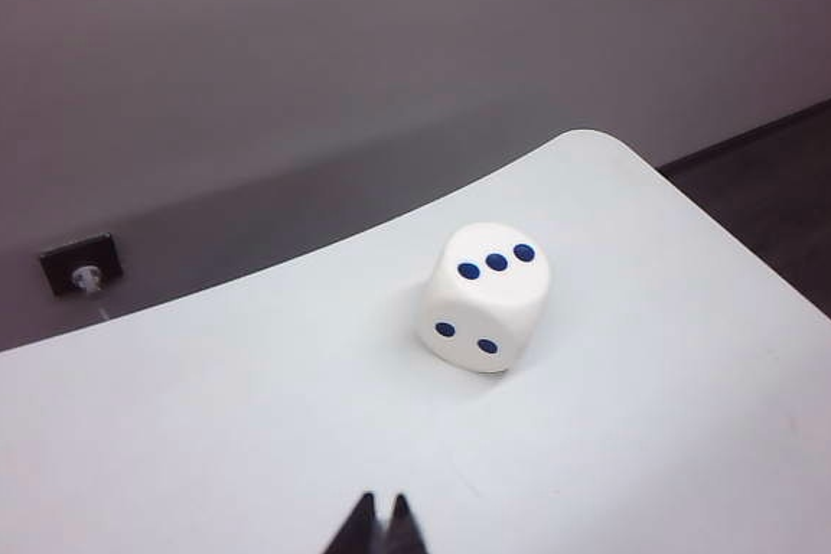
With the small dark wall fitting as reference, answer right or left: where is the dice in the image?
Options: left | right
right
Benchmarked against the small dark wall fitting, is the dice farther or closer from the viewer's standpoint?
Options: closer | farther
closer
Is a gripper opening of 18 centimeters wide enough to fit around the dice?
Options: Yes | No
Yes
